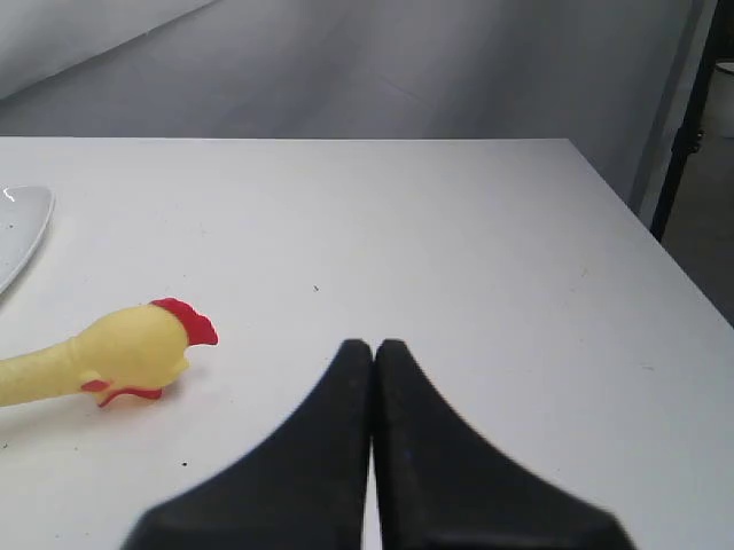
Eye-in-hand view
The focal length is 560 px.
Distance from the surface at (368, 142) to the surface at (434, 40)?
=> ~29.4 cm
Distance from the surface at (466, 359) to the surface at (634, 64)?
=> ~75.6 cm
Distance from the surface at (218, 73) to the surface at (420, 131)?
=> ~32.6 cm
Range to the surface at (228, 301)?
=> ~41.0 cm
Identify whichever of the surface at (368, 142) and the surface at (420, 131) lies farther from the camera.
=> the surface at (420, 131)
What is the distance between the camera and the surface at (466, 359)?
=> ~36.9 cm
Estimate how far from the lens the surface at (434, 40) is.
=> ~84.9 cm
